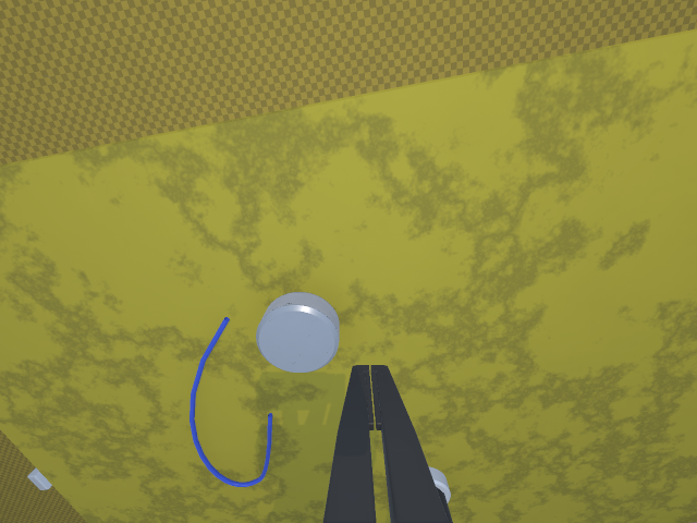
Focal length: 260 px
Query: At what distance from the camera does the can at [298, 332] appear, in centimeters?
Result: Approx. 26.4 cm
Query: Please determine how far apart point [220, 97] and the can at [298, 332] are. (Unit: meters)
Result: Approx. 0.900 m
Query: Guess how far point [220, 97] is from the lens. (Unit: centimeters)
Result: Approx. 84.0 cm
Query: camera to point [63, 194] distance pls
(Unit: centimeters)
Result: Approx. 24.7 cm
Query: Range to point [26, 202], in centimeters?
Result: Approx. 24.9 cm
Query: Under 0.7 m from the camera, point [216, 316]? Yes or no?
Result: Yes
